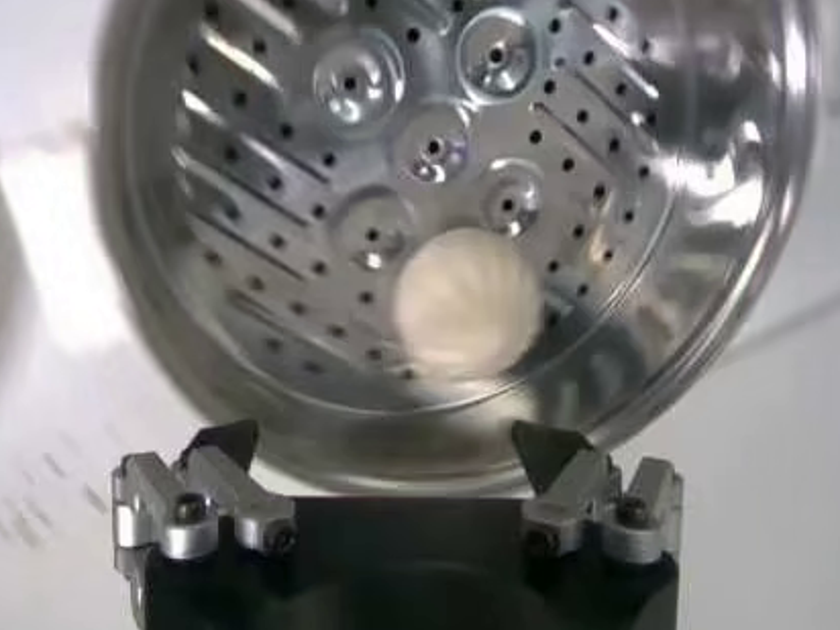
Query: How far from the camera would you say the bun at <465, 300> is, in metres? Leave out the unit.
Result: 0.321
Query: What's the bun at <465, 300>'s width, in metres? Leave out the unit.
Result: 0.072
